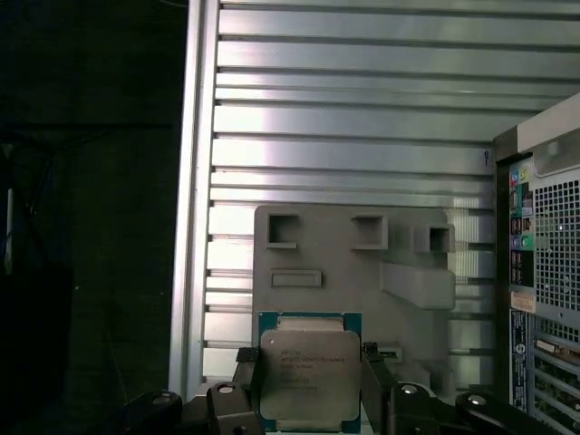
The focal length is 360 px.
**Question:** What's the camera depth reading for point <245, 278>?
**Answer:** 41.1 centimeters.

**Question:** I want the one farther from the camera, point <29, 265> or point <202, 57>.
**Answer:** Point <29, 265>.

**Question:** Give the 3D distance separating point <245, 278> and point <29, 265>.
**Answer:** 118.1 centimeters.

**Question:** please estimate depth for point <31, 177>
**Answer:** 120.8 centimeters.

